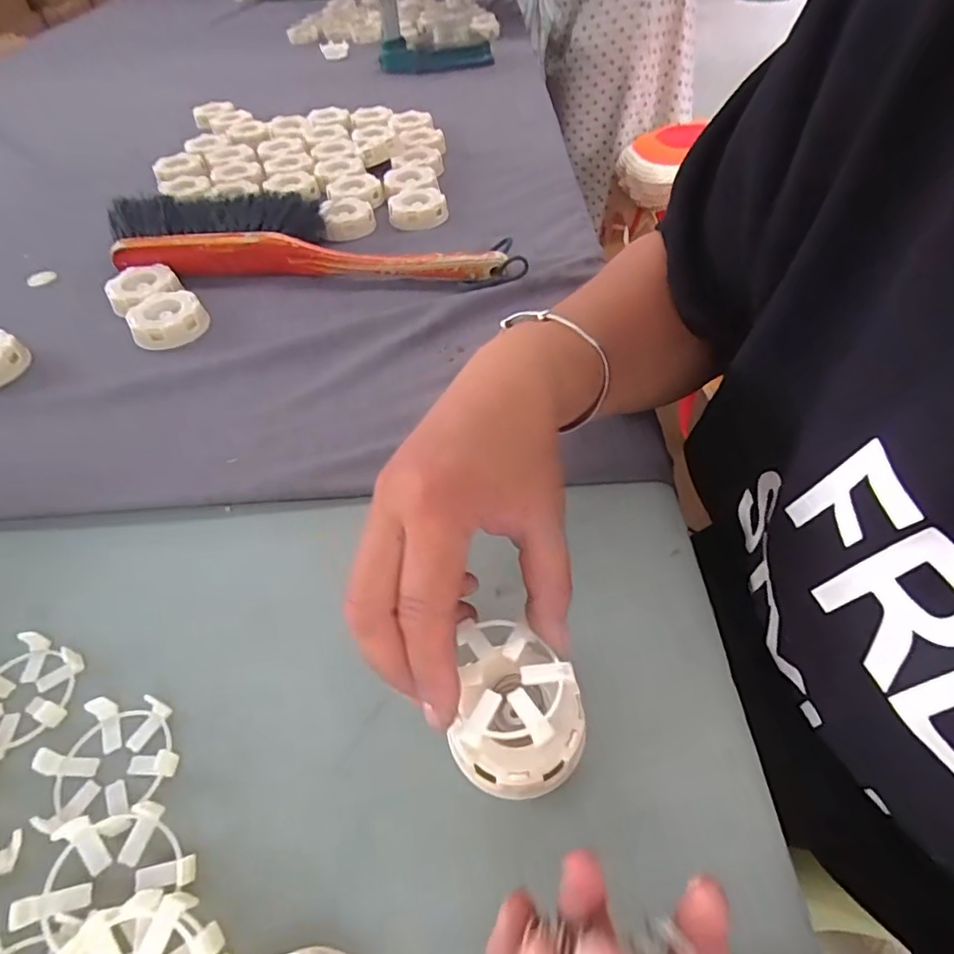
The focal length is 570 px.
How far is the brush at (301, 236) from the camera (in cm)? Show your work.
Opposite edges: (111, 231), (510, 242)
Real size across the view ≈ 38.4 cm
Size in pixels = sqrt((510 - 111)^2 + (242 - 231)^2) = 399 px
Distance from the camera = focal length * real size / size in pixels = 570 * 38.4 / 399 = 54.9 cm
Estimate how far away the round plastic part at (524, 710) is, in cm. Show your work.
Opposite edges: (516, 622), (516, 801)
Real size across the view ≈ 7.9 cm
Size in pixels = 801 - 622 = 179 px
Distance from the camera = focal length * real size / size in pixels = 570 * 7.9 / 179 = 25.2 cm
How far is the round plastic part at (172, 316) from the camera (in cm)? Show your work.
Opposite edges: (124, 318), (210, 318)
Real size across the view ≈ 7.4 cm
Size in pixels = 210 - 124 = 86 px
Distance from the camera = focal length * real size / size in pixels = 570 * 7.4 / 86 = 49.0 cm
